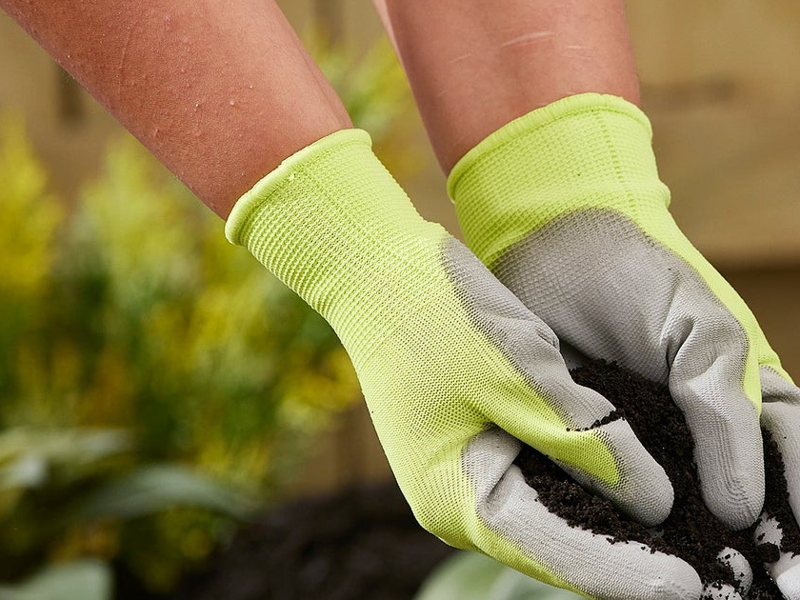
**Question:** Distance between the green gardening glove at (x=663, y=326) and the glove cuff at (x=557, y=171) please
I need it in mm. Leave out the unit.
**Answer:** 72

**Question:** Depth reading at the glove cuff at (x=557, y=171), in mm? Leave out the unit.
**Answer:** 802

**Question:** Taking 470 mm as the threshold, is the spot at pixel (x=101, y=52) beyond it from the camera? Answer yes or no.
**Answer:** Yes.

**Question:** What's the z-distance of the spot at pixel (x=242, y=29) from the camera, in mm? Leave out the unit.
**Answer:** 724

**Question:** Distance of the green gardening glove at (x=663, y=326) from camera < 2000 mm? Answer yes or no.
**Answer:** Yes.

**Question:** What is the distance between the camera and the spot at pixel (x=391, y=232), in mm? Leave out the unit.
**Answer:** 754

